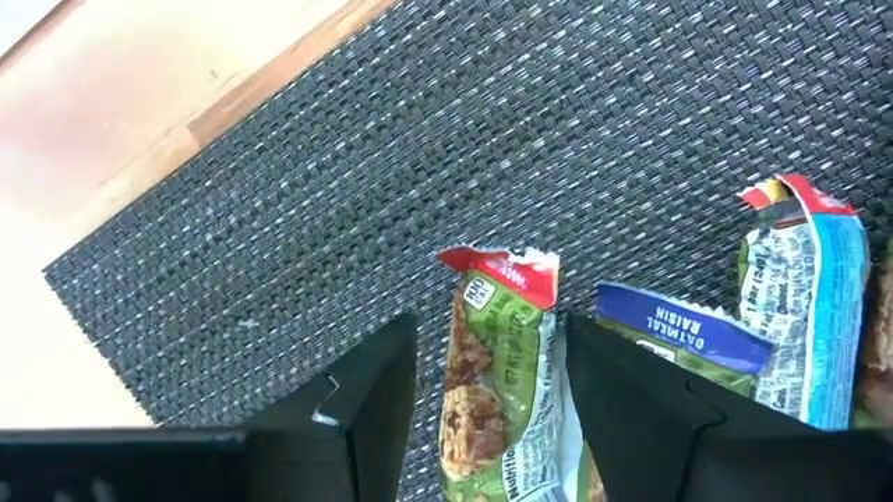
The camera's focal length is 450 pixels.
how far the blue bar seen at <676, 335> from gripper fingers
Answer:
Estimated at 4.6 centimetres.
